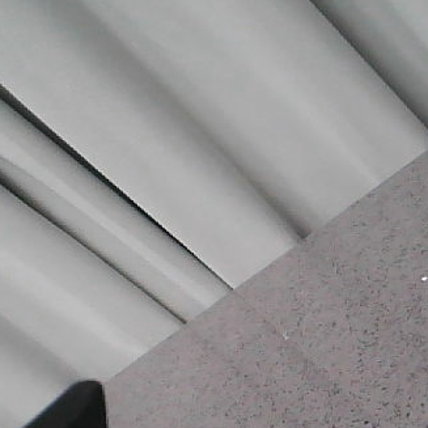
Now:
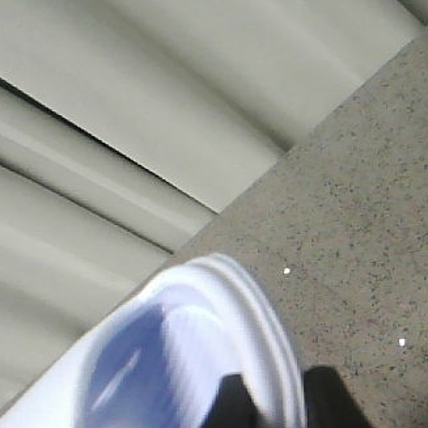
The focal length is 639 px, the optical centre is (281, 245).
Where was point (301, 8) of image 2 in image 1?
[330, 110]
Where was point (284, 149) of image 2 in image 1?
[301, 236]
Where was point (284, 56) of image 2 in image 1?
[311, 152]
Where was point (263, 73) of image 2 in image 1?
[291, 165]
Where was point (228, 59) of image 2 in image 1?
[261, 149]
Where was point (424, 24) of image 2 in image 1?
out of view
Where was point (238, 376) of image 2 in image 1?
moved
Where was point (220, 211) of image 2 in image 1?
[235, 286]
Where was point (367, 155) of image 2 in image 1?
[373, 241]
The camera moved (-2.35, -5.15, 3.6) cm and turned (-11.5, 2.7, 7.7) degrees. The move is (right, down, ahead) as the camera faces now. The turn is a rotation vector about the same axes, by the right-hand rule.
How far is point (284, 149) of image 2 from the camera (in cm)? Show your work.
Same point in image 1: (301, 236)
Lens distortion: small
Corrected for the turn = (301, 236) rotated by (11.5, -2.7, -7.7) degrees = (261, 105)
Parallax in y = 105 - 149 = -44 px
Pixels from centre = 105 - 245 = -140 px
Depth = (focal length * move down - pixels from centre * move ahead) / parallax = (639 * (-5.15) - (-140) * 3.6) / (-44) = (-3290.85 - (-504)) / (-44) = -2786.85 / (-44) = 63.3 cm
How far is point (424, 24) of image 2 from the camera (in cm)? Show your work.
Same point in image 1: out of view, so can't triangulate
Depth by eye ~ 54.8 cm
